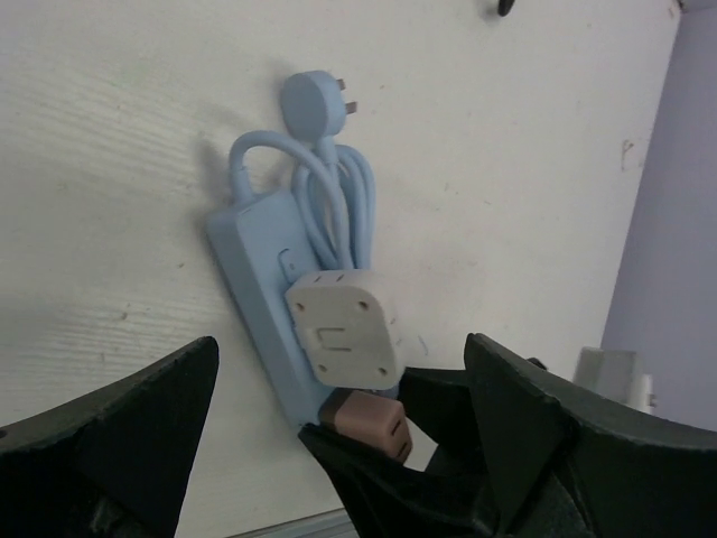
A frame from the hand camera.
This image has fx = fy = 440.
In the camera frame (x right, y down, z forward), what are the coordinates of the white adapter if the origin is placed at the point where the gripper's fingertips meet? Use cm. [-0.2, -0.4, 6.6]
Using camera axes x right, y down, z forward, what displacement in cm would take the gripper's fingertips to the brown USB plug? [1.2, 5.5, 8.7]
